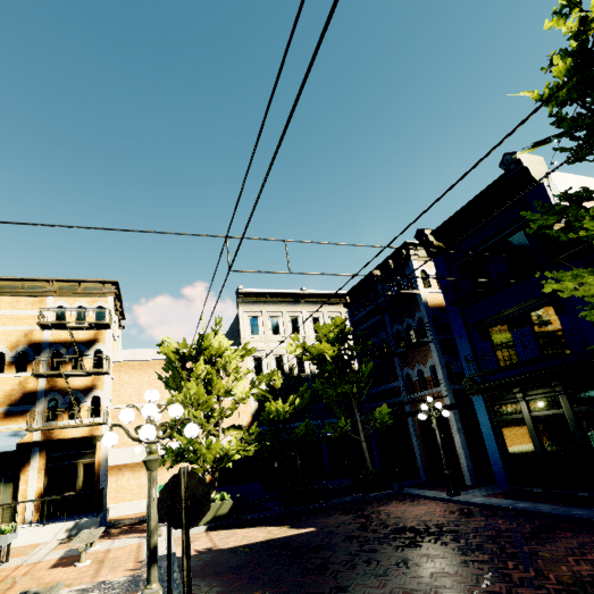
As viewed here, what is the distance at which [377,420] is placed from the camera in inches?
690

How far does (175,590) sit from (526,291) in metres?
14.3

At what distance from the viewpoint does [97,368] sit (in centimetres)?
1867

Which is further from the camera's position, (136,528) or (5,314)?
(5,314)

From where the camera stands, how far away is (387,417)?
58.1 feet

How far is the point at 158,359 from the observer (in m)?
22.0

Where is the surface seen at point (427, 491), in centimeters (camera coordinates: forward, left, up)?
(1524, -545, -824)

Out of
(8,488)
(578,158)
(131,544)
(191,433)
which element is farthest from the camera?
(8,488)

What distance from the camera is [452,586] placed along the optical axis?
21.0 feet

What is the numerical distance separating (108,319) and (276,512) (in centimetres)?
1337

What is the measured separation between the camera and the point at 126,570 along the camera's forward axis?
8.68m

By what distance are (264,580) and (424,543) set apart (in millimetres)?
4127

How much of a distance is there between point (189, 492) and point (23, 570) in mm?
10736

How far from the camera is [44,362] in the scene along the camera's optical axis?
694 inches

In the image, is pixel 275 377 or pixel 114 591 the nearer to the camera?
pixel 114 591

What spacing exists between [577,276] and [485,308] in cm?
814

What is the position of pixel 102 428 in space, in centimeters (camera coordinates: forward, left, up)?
(1739, 982, -670)

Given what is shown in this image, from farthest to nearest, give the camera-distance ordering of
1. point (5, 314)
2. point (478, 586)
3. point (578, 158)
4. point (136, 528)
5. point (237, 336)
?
1. point (237, 336)
2. point (5, 314)
3. point (136, 528)
4. point (578, 158)
5. point (478, 586)

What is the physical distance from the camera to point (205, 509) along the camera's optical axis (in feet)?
11.9

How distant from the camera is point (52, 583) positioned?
828 cm

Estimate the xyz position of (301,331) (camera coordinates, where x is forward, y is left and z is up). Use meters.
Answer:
(27.67, -0.26, -2.73)

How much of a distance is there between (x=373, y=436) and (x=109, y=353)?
16.3 m

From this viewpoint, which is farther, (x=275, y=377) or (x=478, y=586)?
(x=275, y=377)
